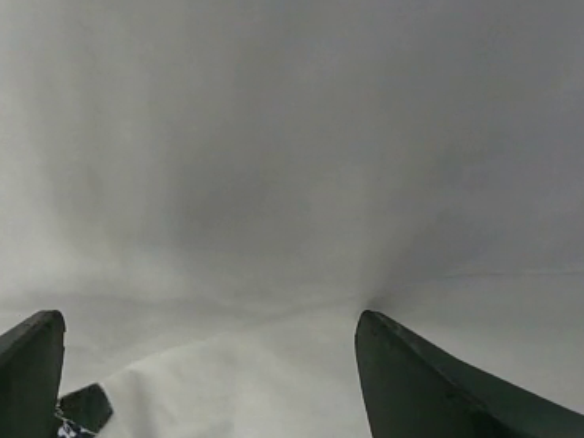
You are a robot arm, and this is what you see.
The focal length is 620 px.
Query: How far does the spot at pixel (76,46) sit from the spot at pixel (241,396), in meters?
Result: I get 0.108 meters.
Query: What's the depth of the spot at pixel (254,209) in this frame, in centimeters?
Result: It's roughly 15.3 centimeters from the lens.
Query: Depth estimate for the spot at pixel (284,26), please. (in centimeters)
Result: The spot at pixel (284,26) sits about 13.1 centimeters away.
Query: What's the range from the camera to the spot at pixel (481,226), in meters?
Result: 0.144 meters.
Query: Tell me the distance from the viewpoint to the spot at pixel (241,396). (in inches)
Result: It's roughly 7.2 inches from the lens.
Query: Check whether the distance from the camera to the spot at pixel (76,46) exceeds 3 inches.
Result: yes
